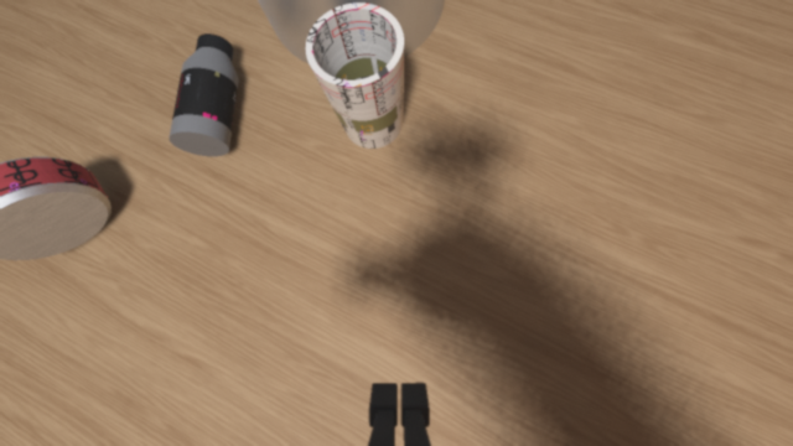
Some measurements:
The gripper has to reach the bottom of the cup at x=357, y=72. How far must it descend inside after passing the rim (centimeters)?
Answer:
roughly 9.5 centimeters
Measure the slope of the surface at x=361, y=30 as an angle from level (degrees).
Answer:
roughly 87 deg
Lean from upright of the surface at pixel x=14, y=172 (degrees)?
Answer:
roughly 60 deg
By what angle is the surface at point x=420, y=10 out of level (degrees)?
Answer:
roughly 88 deg
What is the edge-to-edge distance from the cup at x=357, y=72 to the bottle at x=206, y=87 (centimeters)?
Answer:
roughly 9.1 centimeters
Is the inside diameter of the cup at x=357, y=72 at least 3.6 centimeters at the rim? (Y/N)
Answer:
Y
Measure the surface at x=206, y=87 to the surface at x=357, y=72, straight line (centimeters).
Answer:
roughly 12.3 centimeters
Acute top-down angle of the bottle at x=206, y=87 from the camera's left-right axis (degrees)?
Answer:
roughly 89 deg
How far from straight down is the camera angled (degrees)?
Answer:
roughly 16 deg
